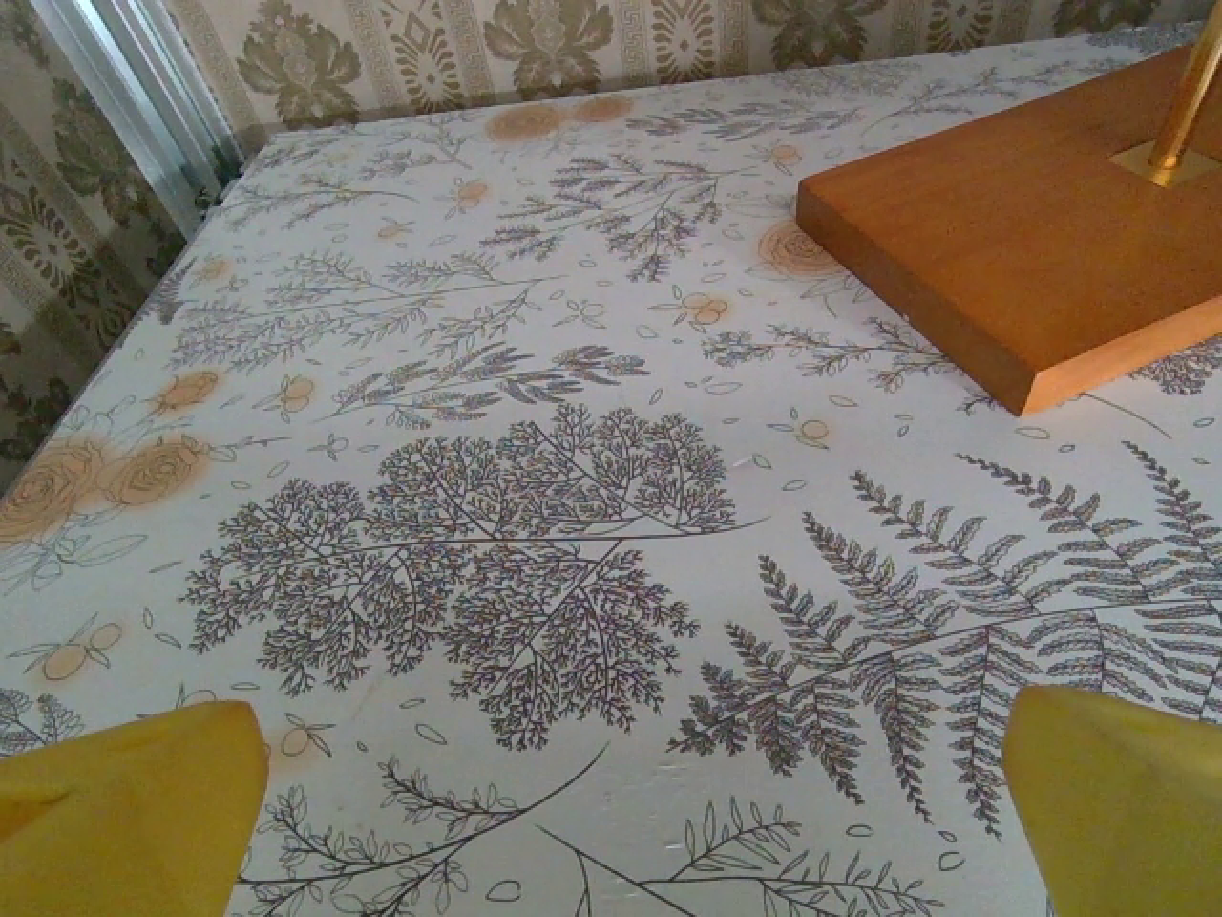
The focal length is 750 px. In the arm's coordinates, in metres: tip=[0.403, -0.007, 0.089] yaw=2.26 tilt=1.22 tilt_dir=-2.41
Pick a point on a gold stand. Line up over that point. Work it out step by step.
Gold stand: pixel (1054, 268)
Spot straight below the gripper: (678, 886)
Offset right in the image ~ 0.124 m
Offset up in the image ~ 0.154 m
Image right, in the arm's axes = (cos(yaw), sin(yaw)) = (cos(2.26), sin(2.26)) = (-0.636, 0.772)
Image up, in the arm's axes = (-sin(yaw), cos(yaw)) = (-0.772, -0.636)
Move = offset right * image right + offset up * image up = 0.124 * (-0.636, 0.772) + 0.154 * (-0.772, -0.636) = (-0.198, -0.002) m
Goal = tip + move = (0.403, -0.007) + (-0.198, -0.002) = (0.205, -0.009) m
Length of the move = sqrt((-0.198)**2 + (-0.002)**2) = 0.198 m
Lined up already (within 0.02 m)? 0.198 >= 0.02, so no
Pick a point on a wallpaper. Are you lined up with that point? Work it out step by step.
Wallpaper: pixel (90, 239)
Spot straight below the gripper: (678, 886)
Offset right in the image ~ -0.281 m
Offset up in the image ~ 0.303 m
Image right, in the arm's axes = (cos(yaw), sin(yaw)) = (cos(2.26), sin(2.26)) = (-0.636, 0.772)
Image up, in the arm's axes = (-sin(yaw), cos(yaw)) = (-0.772, -0.636)
Move = offset right * image right + offset up * image up = -0.281 * (-0.636, 0.772) + 0.303 * (-0.772, -0.636) = (-0.055, -0.410) m
Goal = tip + move = (0.403, -0.007) + (-0.055, -0.410) = (0.348, -0.417) m
Length of the move = sqrt((-0.055)**2 + (-0.410)**2) = 0.414 m
Lined up (within 0.02 m)? 0.414 >= 0.02, so no
